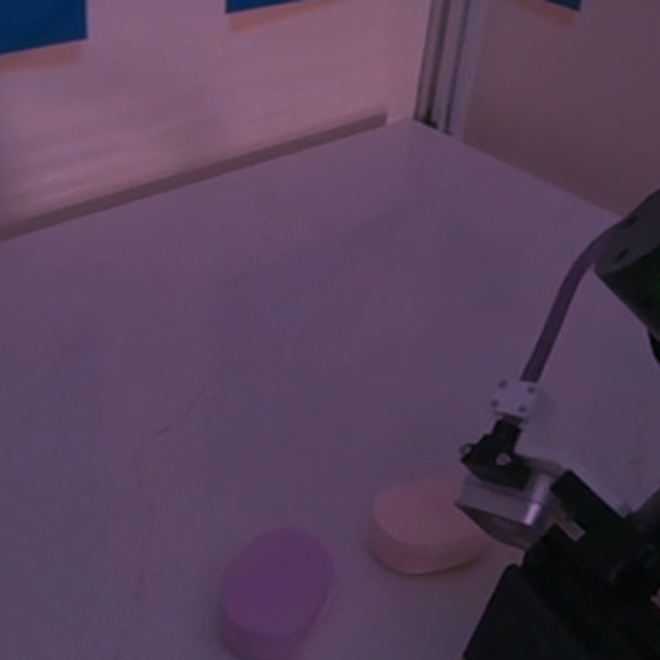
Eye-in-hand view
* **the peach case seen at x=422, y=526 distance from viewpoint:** 44.3 cm
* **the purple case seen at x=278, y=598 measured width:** 4.3 cm
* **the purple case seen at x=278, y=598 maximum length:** 6.0 cm
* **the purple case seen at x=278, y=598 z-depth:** 39.5 cm
